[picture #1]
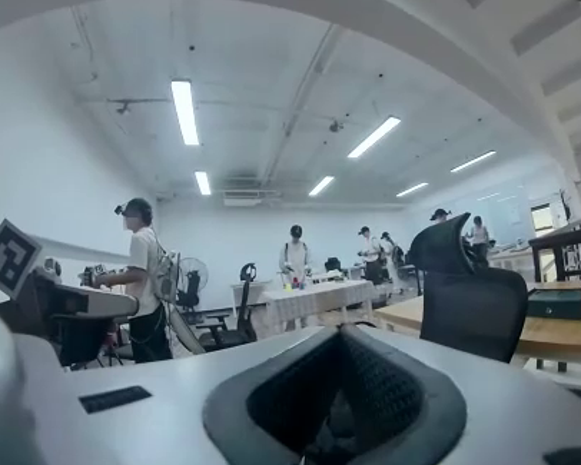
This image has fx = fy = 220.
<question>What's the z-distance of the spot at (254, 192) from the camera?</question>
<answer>approx. 18.9ft</answer>
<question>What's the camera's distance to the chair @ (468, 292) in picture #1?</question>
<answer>approx. 1.6ft</answer>
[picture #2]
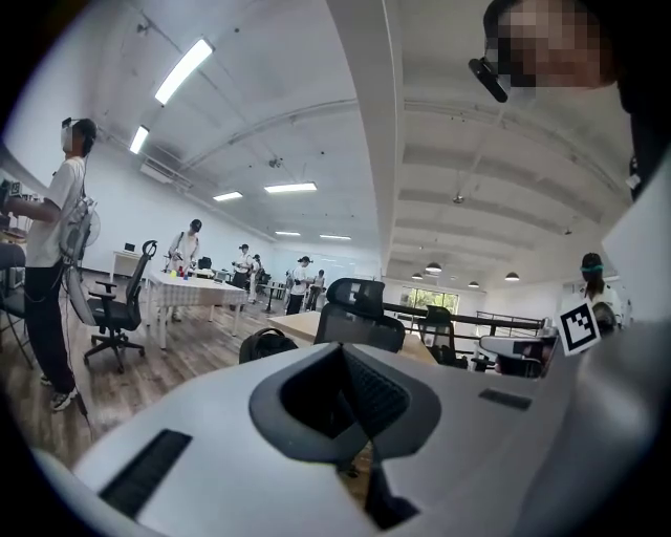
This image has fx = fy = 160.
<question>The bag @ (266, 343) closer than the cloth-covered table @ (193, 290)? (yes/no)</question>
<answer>yes</answer>
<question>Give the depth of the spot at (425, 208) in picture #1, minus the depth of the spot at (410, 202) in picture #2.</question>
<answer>6.4ft</answer>
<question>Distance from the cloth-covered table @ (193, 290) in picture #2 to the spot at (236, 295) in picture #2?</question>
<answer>approx. 2.2ft</answer>
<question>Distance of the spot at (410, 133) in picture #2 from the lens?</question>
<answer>approx. 6.6ft</answer>
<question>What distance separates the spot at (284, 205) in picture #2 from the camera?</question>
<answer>approx. 18.6ft</answer>
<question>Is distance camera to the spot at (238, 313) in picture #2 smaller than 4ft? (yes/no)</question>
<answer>no</answer>
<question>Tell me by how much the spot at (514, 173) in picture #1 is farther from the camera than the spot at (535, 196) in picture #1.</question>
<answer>approx. 1.5ft</answer>
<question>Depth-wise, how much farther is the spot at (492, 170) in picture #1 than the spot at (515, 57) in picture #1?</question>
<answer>approx. 8.0ft</answer>
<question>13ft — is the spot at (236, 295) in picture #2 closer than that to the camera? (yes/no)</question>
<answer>yes</answer>
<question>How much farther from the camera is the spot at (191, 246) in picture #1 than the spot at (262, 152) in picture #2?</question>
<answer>9.0ft</answer>
